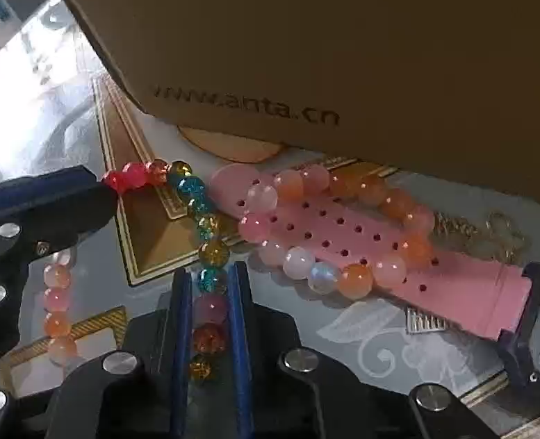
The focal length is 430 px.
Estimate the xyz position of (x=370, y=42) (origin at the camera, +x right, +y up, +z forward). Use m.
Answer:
(0.026, 0.042, 0.096)

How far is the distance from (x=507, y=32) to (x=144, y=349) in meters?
0.11

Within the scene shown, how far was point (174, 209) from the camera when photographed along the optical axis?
0.17 meters

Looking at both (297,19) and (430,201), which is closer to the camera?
(297,19)

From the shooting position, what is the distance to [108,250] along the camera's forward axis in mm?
166

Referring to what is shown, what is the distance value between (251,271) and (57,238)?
7.5cm

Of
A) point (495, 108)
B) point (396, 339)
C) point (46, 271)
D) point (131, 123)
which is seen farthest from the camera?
point (131, 123)

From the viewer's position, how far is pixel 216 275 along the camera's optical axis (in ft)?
0.48

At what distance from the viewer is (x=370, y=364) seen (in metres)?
0.12

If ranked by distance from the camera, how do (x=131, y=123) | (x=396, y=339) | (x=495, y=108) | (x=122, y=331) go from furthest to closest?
(x=131, y=123)
(x=122, y=331)
(x=396, y=339)
(x=495, y=108)

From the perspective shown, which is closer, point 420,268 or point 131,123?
point 420,268

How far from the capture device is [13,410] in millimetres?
62

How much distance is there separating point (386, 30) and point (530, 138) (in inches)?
1.97

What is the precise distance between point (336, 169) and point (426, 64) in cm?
6.8

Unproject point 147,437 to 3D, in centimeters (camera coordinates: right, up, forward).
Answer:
(-2.0, -4.0, 6.8)

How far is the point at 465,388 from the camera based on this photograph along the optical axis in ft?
0.37

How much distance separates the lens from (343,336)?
0.428ft

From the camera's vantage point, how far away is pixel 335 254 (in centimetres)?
14.3

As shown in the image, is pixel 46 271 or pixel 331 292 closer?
pixel 331 292

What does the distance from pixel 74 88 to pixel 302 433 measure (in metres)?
0.23

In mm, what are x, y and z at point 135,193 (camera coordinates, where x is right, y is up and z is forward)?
(-57, 11, 177)

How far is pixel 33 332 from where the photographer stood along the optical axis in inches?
6.12

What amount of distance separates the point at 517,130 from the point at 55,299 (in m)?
0.17
